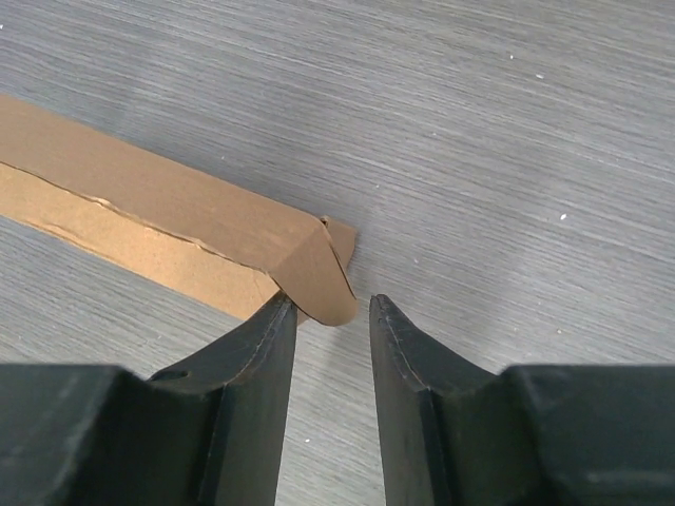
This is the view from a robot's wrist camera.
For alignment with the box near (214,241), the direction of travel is left.
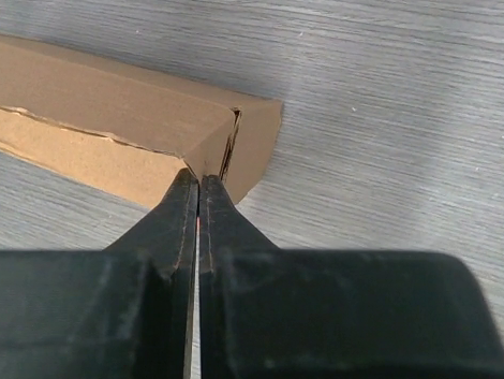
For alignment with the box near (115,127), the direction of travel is left.
